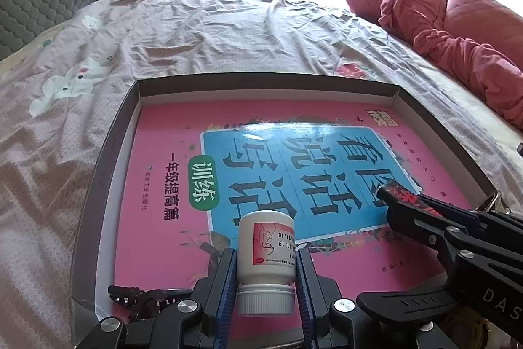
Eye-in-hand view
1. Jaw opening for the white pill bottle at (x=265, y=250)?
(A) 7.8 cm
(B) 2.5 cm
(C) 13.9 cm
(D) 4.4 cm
B
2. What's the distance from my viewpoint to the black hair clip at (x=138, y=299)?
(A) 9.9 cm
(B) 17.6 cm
A
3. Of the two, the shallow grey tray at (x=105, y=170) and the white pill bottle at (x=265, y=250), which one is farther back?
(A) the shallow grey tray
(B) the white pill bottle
A
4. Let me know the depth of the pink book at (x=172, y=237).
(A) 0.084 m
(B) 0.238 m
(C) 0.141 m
C
